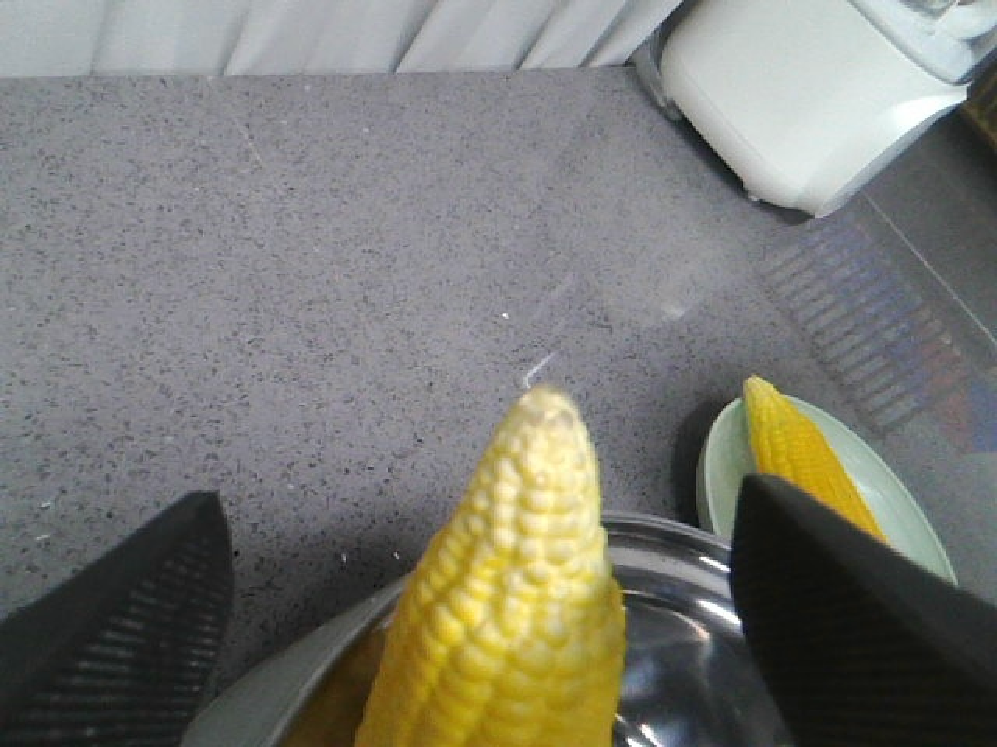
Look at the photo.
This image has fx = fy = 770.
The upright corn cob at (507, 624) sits 38 millimeters from the gripper's fingertips.
